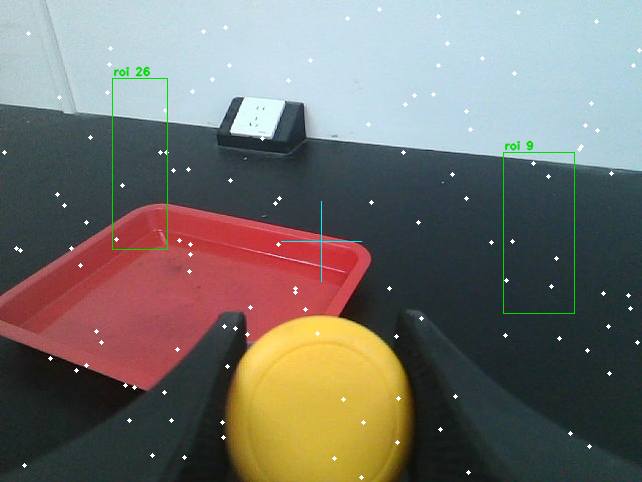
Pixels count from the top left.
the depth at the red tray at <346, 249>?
569 mm
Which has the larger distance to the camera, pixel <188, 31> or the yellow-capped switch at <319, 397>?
pixel <188, 31>
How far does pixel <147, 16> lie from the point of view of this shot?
971 mm
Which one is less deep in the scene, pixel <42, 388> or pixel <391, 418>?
pixel <391, 418>
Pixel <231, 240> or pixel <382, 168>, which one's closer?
pixel <231, 240>
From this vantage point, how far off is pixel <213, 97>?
1010 mm
